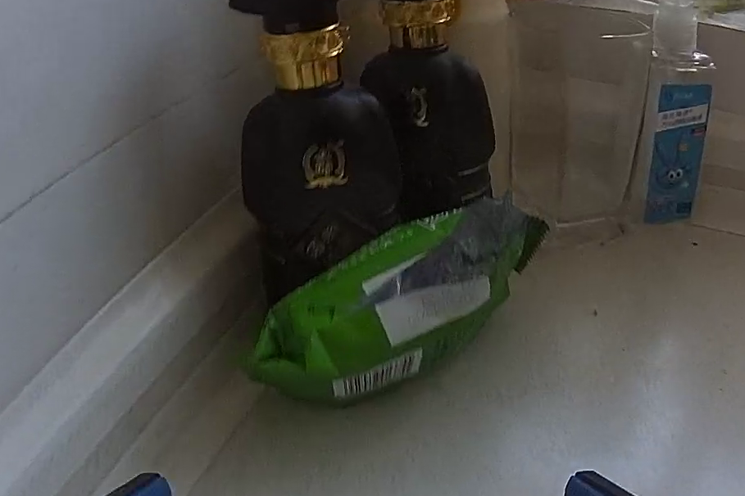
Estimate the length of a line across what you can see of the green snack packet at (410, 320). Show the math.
True size ~ 4.5 cm
Edges: (363, 246), (437, 362)
Apparent size = sqrt((437 - 363)**2 + (362 - 246)**2) = 138 px
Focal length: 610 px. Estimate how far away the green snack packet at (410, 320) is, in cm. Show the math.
Depth = focal length * true size / apparent size = 610 * 4.5 / 138 = 19.9 cm
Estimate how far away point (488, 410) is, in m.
0.221
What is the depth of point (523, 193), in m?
0.294
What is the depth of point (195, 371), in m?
0.219
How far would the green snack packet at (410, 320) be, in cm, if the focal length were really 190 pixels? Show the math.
Depth = focal length * true size / apparent size = 190 * 4.5 / 138 = 6.2 cm
